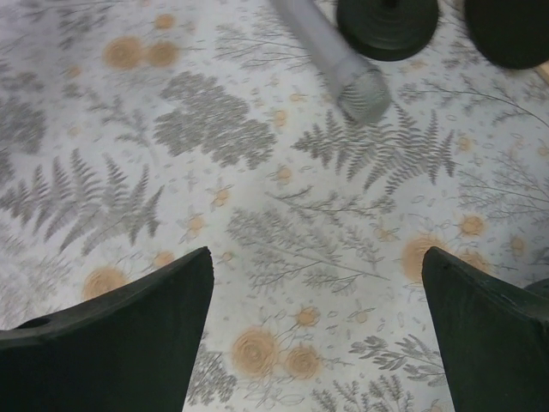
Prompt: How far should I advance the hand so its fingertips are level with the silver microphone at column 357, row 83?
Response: 21.3 centimetres

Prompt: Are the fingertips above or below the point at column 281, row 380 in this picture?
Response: above

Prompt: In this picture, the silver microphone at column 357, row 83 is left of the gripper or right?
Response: right

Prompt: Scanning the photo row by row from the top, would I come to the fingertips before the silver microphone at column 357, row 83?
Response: no

